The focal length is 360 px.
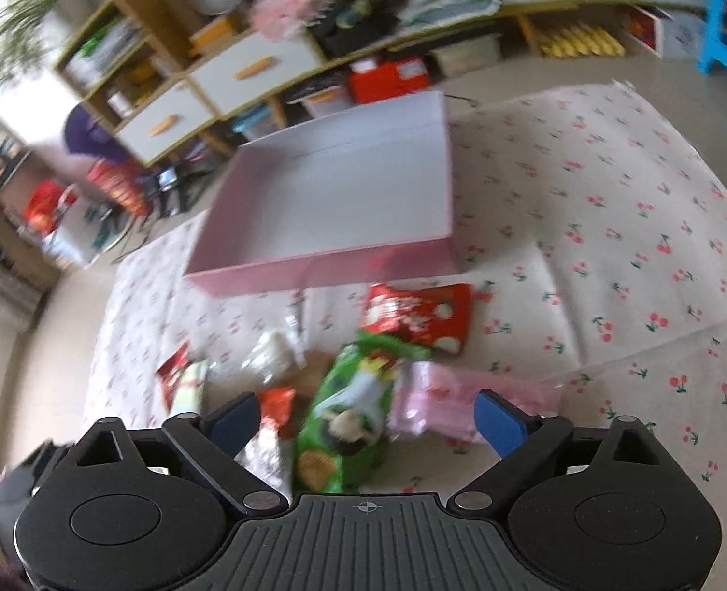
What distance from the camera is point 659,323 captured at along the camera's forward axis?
0.177 m

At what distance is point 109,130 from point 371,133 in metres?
1.168

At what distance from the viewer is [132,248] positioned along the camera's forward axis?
1278mm

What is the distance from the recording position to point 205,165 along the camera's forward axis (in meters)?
1.212

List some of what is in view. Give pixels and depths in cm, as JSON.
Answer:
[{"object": "green glossy biscuit bag", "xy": [349, 410], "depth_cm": 19.5}, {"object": "pink translucent wafer pack", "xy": [445, 396], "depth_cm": 18.1}]

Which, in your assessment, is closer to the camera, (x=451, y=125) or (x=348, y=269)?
(x=348, y=269)

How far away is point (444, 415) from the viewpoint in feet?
0.581

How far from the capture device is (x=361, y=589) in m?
0.036

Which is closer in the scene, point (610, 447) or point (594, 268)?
point (610, 447)

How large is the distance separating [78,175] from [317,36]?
138.2 cm

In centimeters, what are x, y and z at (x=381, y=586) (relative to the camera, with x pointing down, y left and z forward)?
(3.9, -0.2, 3.7)

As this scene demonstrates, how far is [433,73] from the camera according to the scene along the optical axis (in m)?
0.944

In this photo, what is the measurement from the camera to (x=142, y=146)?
1046 mm

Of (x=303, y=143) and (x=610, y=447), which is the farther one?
(x=303, y=143)

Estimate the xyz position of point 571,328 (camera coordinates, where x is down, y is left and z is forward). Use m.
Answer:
(0.021, -0.134, 0.205)

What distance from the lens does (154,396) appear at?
0.328 meters

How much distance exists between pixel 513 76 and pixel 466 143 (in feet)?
2.580

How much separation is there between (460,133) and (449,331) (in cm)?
22.0
